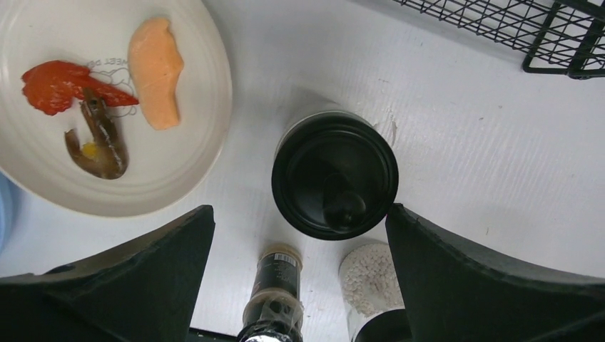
Q1. Work out how far left or right the black-lidded jar at 334,174 is from the claw. (Unit: m) Answer in JSON. Positive means left.
A1. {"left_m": -0.015}

Q2. How far must I translate sideways so my jaws align with the spice bottle at 275,299 in m? Answer in JSON. Use signs: + is left.
A2. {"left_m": 0.016}

Q3. The black-lidded jar at 334,174 — how far ahead of the fingertips along the approach axis in m? Answer in JSON.
A3. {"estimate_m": 0.007}

